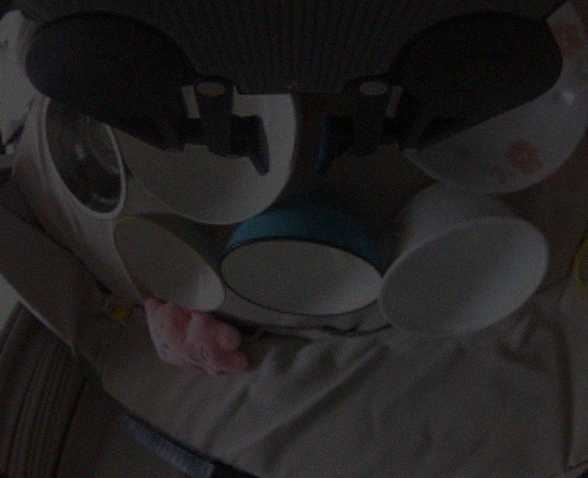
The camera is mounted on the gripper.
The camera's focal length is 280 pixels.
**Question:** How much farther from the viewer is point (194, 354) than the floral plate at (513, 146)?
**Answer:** 31 cm.

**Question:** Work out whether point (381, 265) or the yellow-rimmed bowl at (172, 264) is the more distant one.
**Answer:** The yellow-rimmed bowl at (172, 264).

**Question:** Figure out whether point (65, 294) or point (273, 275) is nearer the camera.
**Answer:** Point (273, 275).

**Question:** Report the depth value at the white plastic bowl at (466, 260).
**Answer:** 25 cm.

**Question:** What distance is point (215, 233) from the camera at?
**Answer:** 32 cm.

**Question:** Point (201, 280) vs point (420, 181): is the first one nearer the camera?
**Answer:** No.

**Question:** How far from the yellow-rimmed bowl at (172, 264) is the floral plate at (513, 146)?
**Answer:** 39 cm.

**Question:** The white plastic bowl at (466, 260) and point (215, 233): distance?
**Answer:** 28 cm.

